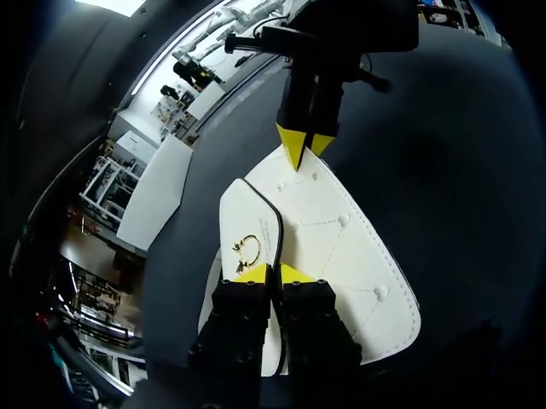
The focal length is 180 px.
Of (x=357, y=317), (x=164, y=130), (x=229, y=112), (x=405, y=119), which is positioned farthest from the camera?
(x=164, y=130)

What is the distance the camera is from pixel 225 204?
0.213 metres

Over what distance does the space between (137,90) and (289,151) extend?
578.1 centimetres

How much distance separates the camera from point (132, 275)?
293.5 cm

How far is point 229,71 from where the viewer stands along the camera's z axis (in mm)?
3979

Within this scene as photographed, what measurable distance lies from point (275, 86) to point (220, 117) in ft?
1.234

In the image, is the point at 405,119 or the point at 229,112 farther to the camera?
the point at 229,112

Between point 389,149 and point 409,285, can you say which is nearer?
point 409,285

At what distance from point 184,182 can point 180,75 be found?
13.550 ft

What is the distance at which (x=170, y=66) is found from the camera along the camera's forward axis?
10.494 feet

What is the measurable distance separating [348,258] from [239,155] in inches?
13.23

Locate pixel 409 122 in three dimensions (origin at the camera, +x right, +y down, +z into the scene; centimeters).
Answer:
(16.1, -9.6, 15.2)

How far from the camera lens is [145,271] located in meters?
0.496

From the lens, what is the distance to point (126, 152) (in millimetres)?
3228

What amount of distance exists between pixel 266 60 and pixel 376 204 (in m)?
1.417

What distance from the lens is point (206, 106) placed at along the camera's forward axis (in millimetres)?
1258

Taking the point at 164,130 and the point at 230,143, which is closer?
the point at 230,143

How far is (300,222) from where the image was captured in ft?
0.458

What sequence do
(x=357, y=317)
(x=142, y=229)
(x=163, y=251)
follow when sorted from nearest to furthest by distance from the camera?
(x=357, y=317) → (x=163, y=251) → (x=142, y=229)

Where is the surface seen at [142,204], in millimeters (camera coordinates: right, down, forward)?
(-393, 3, 441)

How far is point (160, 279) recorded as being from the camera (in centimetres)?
37.2

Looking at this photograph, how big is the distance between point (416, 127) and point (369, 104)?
0.088 meters

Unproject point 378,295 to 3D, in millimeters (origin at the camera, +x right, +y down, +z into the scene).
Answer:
(59, 52, 79)
